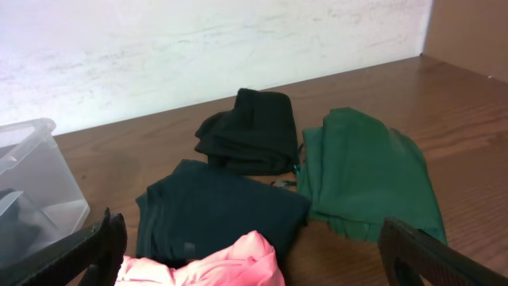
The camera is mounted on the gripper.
**Do I correct left or right to get aligned with the dark green garment at (363, 182)?**
right

**Want to know: the black garment at (248, 143) or the pink garment at (240, 265), nearer the gripper tips?**
pink garment

**Forward gap along the gripper's axis between gripper tips and the dark green garment at (363, 182)? I need it in inches. Digits only.**
5.9

